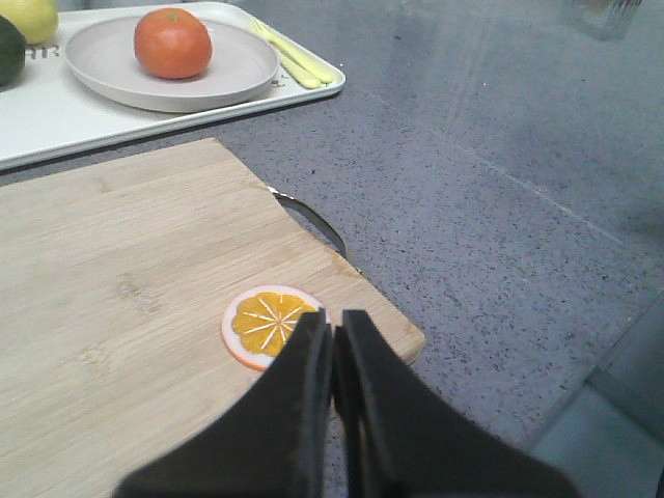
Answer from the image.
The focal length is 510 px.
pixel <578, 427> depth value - 10.9 in
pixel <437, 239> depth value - 14.9 in
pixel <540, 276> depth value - 14.3 in
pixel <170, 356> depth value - 9.9 in
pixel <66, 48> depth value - 18.2 in
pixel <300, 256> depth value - 12.5 in
